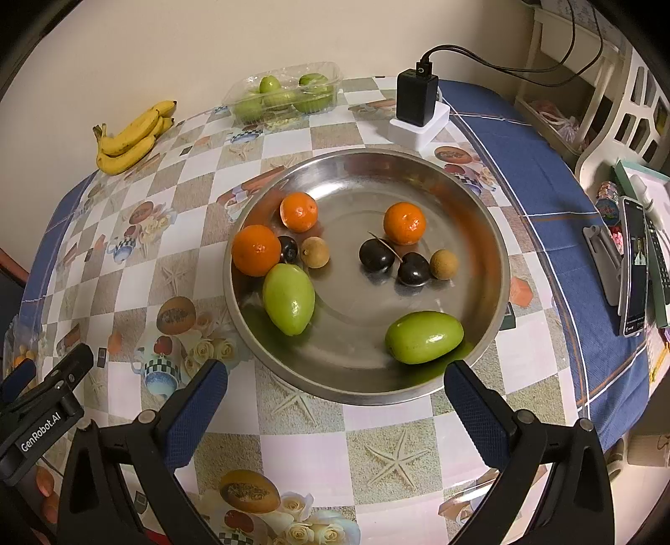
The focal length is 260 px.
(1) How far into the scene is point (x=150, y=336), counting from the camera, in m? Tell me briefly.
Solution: Measured from the camera, point (x=150, y=336) is 0.212 meters away.
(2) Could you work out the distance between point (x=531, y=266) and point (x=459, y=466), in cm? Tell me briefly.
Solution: As the crow flies, point (x=531, y=266) to point (x=459, y=466) is 19.6 centimeters.
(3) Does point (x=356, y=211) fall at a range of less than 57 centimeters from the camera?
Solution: Yes.
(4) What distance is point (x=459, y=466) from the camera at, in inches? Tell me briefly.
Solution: In this image, the depth of point (x=459, y=466) is roughly 5.6 inches.
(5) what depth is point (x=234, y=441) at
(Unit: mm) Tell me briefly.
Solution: From where the picture was taken, point (x=234, y=441) is about 168 millimeters away.
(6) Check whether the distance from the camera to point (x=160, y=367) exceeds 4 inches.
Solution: Yes.
